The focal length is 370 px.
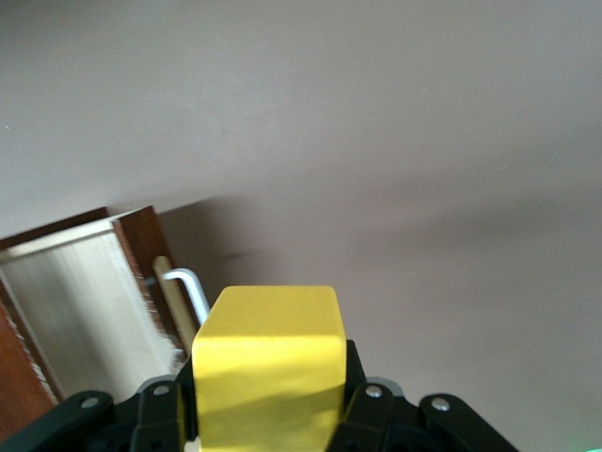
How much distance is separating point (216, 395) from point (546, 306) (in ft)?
1.817

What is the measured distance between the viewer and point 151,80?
0.513 meters

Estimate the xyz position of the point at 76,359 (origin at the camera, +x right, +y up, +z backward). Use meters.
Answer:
(-0.319, -0.185, -0.507)

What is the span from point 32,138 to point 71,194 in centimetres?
10.1

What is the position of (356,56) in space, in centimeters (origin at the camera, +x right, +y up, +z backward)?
(6.8, 22.0, -46.8)

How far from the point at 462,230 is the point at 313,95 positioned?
0.908ft

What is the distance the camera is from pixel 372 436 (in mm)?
88

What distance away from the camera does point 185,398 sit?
0.405 ft

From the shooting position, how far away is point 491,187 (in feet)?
1.598

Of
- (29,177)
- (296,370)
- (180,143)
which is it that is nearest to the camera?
(296,370)

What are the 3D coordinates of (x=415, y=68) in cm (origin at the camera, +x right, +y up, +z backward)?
(14.3, 20.3, -46.2)

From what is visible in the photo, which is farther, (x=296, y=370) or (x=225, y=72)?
(x=225, y=72)

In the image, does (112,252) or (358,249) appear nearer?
(112,252)

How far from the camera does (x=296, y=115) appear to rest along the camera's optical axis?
0.499 m

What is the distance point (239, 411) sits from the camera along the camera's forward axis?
119mm

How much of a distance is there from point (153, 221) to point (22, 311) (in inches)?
9.45

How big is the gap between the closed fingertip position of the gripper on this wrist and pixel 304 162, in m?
0.382

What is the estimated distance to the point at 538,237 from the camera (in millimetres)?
495

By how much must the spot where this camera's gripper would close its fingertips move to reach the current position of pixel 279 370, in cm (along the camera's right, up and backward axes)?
(0.3, 1.3, 4.6)

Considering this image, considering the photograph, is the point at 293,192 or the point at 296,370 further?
the point at 293,192

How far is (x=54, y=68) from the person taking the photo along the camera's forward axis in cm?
52.9

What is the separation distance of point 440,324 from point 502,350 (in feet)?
0.333

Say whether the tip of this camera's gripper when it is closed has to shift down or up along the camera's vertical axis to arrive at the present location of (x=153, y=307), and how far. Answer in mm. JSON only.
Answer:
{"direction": "down", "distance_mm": 28}

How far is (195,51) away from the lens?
0.495 metres

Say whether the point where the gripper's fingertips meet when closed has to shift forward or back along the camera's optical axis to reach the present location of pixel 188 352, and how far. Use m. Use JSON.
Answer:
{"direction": "forward", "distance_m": 0.274}

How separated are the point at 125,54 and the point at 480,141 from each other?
501 mm

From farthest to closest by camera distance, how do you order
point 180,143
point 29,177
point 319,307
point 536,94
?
point 29,177 > point 180,143 > point 536,94 > point 319,307
